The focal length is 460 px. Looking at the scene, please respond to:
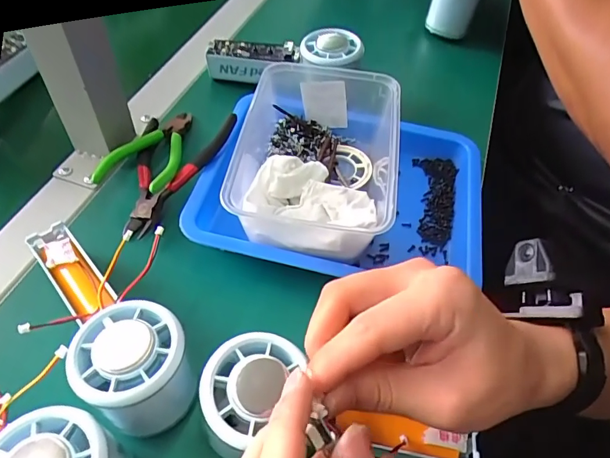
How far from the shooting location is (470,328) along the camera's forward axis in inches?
7.85

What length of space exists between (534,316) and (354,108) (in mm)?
225

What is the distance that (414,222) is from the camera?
1.218 feet

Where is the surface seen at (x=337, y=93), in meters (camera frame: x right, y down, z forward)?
(0.028, -0.118, 0.396)

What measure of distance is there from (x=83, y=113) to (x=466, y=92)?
55.5 cm

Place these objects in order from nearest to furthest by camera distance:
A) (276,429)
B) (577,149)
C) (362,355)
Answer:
1. (276,429)
2. (362,355)
3. (577,149)

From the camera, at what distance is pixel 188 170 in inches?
13.78

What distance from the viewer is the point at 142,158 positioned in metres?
0.386

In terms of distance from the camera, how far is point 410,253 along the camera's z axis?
355 millimetres

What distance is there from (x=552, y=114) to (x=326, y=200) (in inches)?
13.59

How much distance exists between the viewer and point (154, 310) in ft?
0.820

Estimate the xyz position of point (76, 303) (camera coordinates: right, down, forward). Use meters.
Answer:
(-0.142, 0.046, 0.283)

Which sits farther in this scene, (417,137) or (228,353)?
(417,137)

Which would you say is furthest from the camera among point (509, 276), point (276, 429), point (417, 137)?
point (417, 137)

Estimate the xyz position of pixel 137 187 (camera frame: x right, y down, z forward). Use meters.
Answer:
(-0.136, -0.034, 0.370)

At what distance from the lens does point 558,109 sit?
1.724 ft

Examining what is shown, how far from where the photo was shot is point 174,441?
0.259 metres

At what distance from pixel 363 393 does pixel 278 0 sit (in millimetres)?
583

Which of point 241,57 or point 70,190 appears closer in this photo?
point 70,190

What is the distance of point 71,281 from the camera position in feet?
0.952

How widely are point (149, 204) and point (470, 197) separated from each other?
255 millimetres

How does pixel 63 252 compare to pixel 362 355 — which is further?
pixel 63 252

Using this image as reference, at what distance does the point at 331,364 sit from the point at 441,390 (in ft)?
0.170
